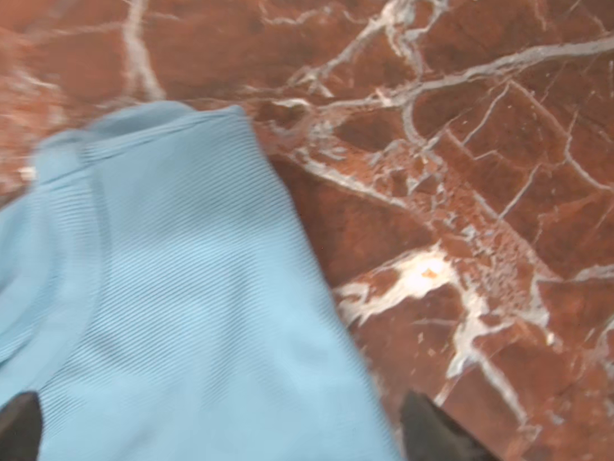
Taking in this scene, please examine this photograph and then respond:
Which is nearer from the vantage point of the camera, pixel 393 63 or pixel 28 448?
pixel 28 448

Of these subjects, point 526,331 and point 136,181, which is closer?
point 136,181

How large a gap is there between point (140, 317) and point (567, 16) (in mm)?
223

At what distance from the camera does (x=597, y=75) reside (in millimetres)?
192

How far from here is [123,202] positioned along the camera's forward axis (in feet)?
0.48

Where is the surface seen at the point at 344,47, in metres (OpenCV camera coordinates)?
(0.016, -0.079, 0.177)

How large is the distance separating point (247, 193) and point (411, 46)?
9.9cm

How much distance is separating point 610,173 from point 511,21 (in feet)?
0.24

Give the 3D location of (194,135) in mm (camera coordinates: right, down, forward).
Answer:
(-46, -36, 146)

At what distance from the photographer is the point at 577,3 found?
190mm

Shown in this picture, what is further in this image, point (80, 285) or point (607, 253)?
point (607, 253)

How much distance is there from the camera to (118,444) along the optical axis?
0.16m

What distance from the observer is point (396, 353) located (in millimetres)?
185

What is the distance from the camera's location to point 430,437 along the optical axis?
95mm

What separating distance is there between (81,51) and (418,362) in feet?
0.68

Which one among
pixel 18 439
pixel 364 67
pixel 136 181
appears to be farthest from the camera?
pixel 364 67

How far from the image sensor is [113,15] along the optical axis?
162 mm

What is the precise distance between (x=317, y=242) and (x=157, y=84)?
0.10 metres

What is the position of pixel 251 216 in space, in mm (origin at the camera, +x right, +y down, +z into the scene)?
(-23, -5, 155)

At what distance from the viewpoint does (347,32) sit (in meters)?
0.18

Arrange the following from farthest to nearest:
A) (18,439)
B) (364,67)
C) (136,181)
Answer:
(364,67)
(136,181)
(18,439)

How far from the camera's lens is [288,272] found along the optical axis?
0.520 ft

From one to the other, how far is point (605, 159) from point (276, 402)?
0.17 m
